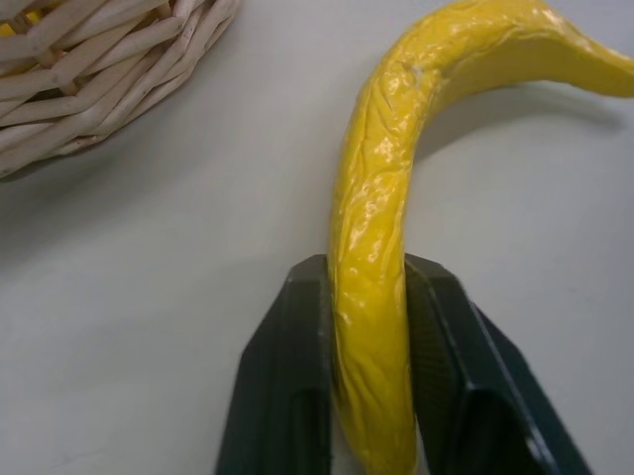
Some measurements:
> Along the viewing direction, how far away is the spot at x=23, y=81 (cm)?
11.3 centimetres.
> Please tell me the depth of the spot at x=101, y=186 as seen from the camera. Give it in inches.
5.5 inches.
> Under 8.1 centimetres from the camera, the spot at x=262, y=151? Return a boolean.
False
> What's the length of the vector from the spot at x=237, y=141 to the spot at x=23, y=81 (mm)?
66 millimetres.
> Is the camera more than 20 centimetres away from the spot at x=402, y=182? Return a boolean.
False
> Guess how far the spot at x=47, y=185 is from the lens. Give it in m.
0.140 metres.
